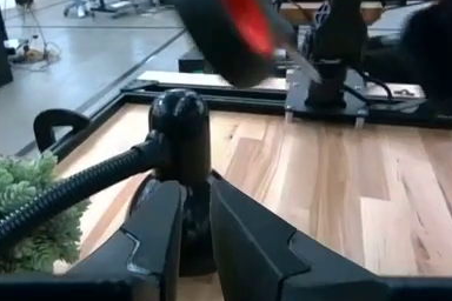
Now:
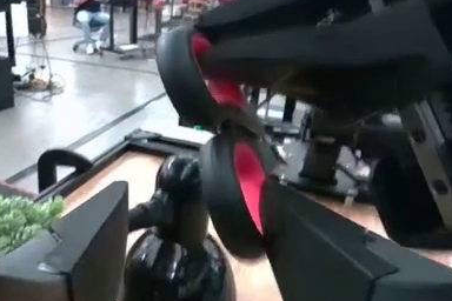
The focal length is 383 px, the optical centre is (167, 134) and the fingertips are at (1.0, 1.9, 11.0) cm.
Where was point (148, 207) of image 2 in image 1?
[143, 149]
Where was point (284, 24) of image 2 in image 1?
out of view
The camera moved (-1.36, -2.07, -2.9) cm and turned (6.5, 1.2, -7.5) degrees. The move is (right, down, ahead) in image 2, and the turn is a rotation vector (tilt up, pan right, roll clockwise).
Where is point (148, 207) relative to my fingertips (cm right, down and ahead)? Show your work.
Match in image 1: (143, 149)
Lens distortion: small
Without the rotation = (143, 149) rotated by (-6.5, -1.2, 7.5) degrees = (130, 189)
Disparity in x = 130 − 148 = -18 px
Pixels from centre = 130 − 167 = -37 px
Depth = (focal length × move right − pixels from centre × move ahead) ÷ disparity = (383 × (-1.36) − (-37) × (-2.9)) ÷ (-18) = (-520.88 − 107.3) ÷ (-18) = -628.18 ÷ (-18) = 34.9 cm
Right of the camera = (x − centre x) × depth ÷ focal length = (148 − 167) × 34.9 ÷ 383 = -1.7 cm
Down from the camera = (y − centre y) × depth ÷ focal length = (207 − 134) × 34.9 ÷ 383 = 6.7 cm
Offset = (right, down, depth) − fingertips = (-1.7, 6.7, 34.9) − (1.0, 1.9, 11.0) = (-2.7, 4.8, 23.9) cm
Between the fingers? no
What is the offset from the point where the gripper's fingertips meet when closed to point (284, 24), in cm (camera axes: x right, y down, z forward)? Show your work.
Match in image 1: out of view, so can't triangulate
Depth ≈ 13.0 cm
Right of the camera = (x − centre x) × depth ÷ focal length = (284 − 167) × 13.0 ÷ 383 = 4.0 cm
Down from the camera = (y − centre y) × depth ÷ focal length = (24 − 134) × 13.0 ÷ 383 = -3.7 cm
Offset = (right, down, depth) − fingertips = (4.0, -3.7, 13.0) − (1.0, 1.9, 11.0) = (3.0, -5.6, 2.0) cm
Between the fingers? no
